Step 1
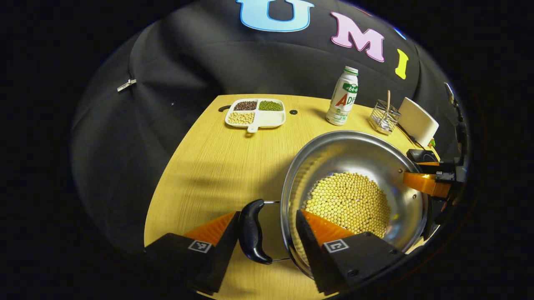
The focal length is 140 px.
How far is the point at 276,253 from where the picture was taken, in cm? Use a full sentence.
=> Measured from the camera, the point at 276,253 is 13.4 centimetres away.
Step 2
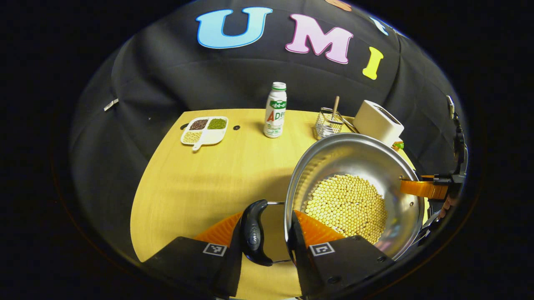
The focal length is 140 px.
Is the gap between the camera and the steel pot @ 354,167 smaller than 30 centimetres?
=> Yes
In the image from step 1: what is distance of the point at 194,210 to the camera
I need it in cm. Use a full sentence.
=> The camera sees the point at 194,210 at a depth of 17.2 centimetres.
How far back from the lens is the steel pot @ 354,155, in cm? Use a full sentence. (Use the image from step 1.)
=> The distance between the lens and the steel pot @ 354,155 is 21.3 centimetres.
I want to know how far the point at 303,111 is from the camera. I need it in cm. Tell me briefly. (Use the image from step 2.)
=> The scene depth at the point at 303,111 is 63.5 centimetres.
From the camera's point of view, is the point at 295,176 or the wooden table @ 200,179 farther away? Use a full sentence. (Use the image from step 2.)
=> Comparing the wooden table @ 200,179 with the point at 295,176, the object at greater depth is the wooden table @ 200,179.
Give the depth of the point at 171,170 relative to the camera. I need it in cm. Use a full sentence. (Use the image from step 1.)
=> The camera sees the point at 171,170 at a depth of 22.3 centimetres.
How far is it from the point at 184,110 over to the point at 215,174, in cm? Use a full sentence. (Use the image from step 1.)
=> The straight-line distance between the point at 184,110 and the point at 215,174 is 52.8 centimetres.
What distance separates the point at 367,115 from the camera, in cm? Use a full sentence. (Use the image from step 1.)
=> The camera sees the point at 367,115 at a depth of 43.2 centimetres.
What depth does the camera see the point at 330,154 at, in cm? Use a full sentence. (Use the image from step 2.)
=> Looking through the camera, the point at 330,154 is about 19.7 centimetres away.
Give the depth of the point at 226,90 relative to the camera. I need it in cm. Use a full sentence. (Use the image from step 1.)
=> The point at 226,90 appears at a camera distance of 50.5 centimetres.
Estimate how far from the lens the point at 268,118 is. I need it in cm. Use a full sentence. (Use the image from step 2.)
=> The point at 268,118 has a depth from the camera of 40.8 centimetres.
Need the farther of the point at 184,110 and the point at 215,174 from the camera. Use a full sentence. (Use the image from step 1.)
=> Of the two, the point at 184,110 and the point at 215,174, the farther is the point at 184,110.
